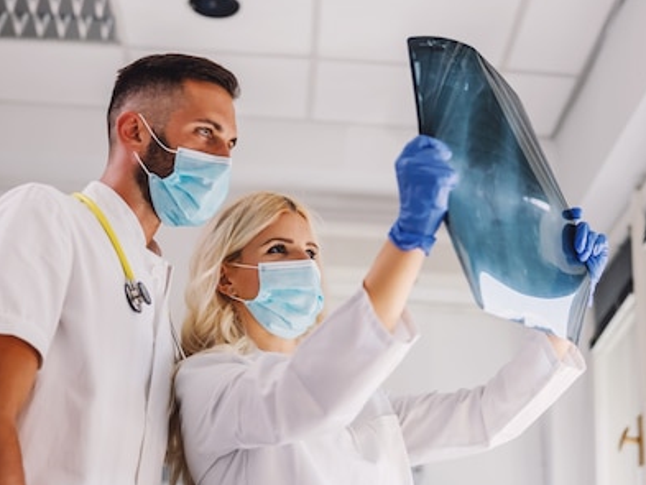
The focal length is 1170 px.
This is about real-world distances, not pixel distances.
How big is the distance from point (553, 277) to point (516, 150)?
18 cm

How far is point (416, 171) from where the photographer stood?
138cm

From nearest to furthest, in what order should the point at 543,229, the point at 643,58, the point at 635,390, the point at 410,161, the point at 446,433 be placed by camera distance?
the point at 410,161
the point at 543,229
the point at 446,433
the point at 643,58
the point at 635,390

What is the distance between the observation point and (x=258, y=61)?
4176 mm

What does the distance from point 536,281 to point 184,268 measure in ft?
10.2

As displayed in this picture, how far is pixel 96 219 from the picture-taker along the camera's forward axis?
1740 millimetres

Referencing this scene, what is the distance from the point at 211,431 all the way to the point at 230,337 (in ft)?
0.97

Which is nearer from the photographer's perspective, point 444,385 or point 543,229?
point 543,229

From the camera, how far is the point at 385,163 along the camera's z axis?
455cm

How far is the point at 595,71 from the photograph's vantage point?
13.3ft

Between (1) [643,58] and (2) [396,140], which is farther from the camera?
(2) [396,140]

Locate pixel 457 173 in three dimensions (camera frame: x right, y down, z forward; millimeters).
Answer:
(169, -87, 1468)

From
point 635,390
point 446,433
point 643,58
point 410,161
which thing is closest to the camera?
point 410,161

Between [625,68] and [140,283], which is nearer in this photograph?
[140,283]

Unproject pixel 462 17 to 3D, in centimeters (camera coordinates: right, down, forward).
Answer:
(46, -74, 384)

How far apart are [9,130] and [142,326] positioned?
3076mm

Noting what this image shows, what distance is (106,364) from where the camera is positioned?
1618 mm

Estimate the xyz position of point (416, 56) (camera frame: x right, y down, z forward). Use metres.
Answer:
(0.12, -0.24, 1.54)

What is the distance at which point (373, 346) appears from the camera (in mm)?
1387

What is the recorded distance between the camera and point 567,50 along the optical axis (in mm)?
4001

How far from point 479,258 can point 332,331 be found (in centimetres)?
23

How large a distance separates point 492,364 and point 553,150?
2.91 feet

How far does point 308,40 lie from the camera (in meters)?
4.04
